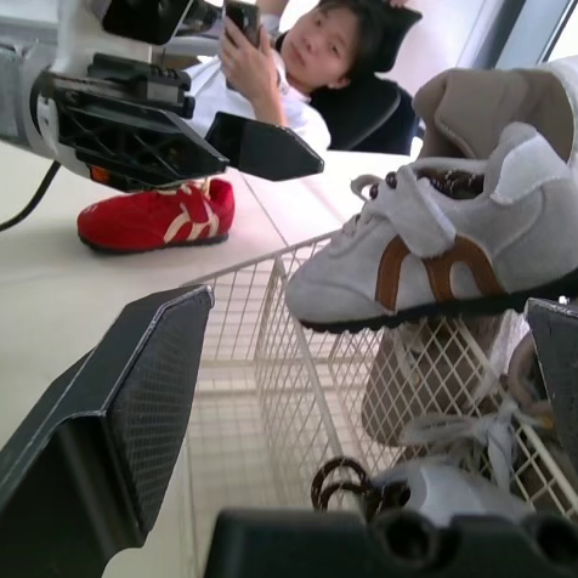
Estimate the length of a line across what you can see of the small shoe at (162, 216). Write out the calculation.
Physical size ≈ 15.6 cm
Edges: (78, 226), (233, 209)
Apparent size = √((233 - 78)² + (226 - 209)²) = 156 px
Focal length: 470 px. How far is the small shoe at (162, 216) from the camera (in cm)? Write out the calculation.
Distance = focal length × physical size / apparent size = 470 × 15.6 / 156 = 47.0 cm
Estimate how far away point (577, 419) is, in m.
0.082
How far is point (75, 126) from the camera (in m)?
0.212
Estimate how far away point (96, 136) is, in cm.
21.0
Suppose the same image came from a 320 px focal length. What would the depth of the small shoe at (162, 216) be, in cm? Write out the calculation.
Distance = focal length × physical size / apparent size = 320 × 15.6 / 156 = 32.0 cm
